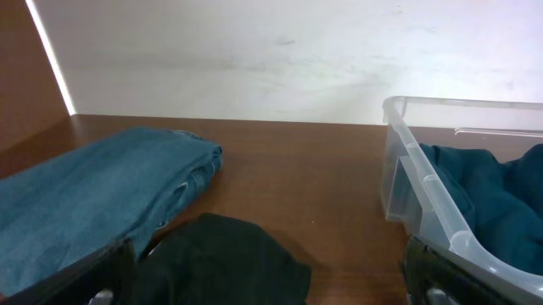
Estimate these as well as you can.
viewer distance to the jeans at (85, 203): 30 cm
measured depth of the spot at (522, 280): 13 cm
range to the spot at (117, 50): 59 cm
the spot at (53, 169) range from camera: 37 cm
